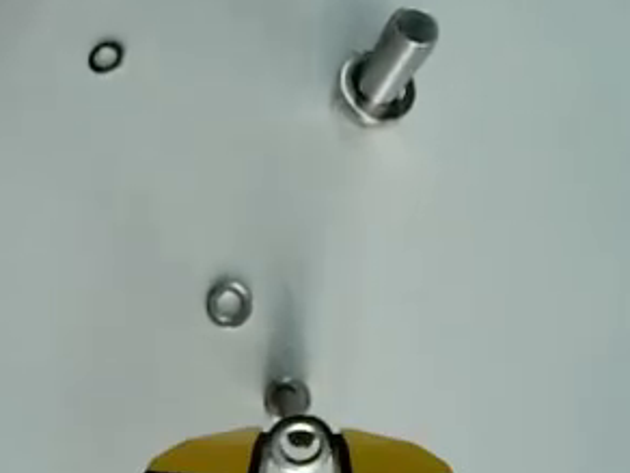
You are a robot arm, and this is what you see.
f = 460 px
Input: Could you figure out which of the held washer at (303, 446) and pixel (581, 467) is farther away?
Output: pixel (581, 467)
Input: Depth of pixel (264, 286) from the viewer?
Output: 0.193 m
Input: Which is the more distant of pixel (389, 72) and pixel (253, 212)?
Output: pixel (253, 212)
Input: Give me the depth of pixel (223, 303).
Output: 0.190 m
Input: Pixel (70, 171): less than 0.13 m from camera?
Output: no
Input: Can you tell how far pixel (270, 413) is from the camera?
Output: 0.184 m
